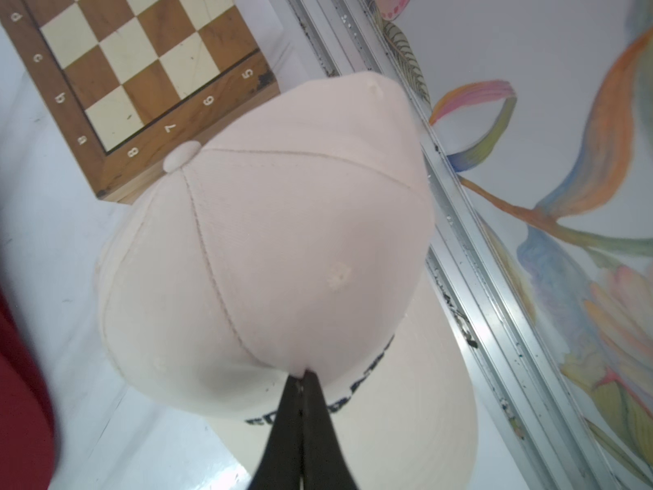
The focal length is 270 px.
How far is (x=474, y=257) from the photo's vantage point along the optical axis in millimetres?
233

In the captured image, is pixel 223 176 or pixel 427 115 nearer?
pixel 223 176

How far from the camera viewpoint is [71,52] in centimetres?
13.8

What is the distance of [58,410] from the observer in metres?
0.18

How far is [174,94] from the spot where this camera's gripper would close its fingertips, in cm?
15.3

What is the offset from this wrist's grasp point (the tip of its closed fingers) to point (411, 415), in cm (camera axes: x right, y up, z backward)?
(6.2, -5.4, -8.9)

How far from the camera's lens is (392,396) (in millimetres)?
184

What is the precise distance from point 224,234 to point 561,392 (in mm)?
296

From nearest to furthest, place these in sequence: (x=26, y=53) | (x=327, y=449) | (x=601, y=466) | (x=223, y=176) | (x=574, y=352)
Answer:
(x=327, y=449) < (x=223, y=176) < (x=26, y=53) < (x=574, y=352) < (x=601, y=466)

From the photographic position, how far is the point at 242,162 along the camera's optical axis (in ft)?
0.30

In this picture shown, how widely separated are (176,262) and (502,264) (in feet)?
0.80

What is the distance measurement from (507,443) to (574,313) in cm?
9.1

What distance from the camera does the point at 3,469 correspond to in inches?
6.20

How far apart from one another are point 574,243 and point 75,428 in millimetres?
335

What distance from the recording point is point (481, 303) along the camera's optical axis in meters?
0.23

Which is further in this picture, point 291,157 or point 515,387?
point 515,387

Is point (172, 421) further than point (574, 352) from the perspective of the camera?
No

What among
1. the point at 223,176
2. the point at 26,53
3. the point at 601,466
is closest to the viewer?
the point at 223,176

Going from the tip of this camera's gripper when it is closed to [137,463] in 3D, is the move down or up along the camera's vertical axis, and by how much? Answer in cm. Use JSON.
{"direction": "down", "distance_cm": 9.4}

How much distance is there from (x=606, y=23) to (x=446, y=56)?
84mm

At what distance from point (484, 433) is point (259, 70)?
0.829 feet

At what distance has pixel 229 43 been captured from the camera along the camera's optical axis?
5.58 inches

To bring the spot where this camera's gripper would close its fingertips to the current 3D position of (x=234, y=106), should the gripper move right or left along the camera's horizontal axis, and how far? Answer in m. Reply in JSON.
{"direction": "left", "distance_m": 0.042}

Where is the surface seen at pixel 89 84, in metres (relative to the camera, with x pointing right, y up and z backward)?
(-0.134, 0.085, -0.139)

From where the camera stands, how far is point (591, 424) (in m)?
0.24

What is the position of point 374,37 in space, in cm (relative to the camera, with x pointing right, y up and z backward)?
(3.8, 15.7, -22.1)

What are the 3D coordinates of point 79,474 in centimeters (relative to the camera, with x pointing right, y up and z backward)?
(-17.4, -15.0, -18.1)
